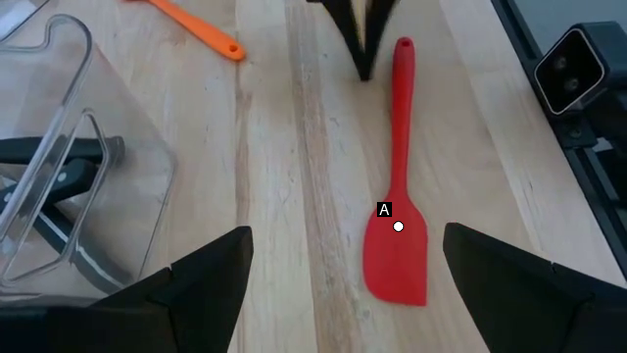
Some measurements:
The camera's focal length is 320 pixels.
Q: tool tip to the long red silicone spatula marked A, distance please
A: Approx. 9.6 centimetres
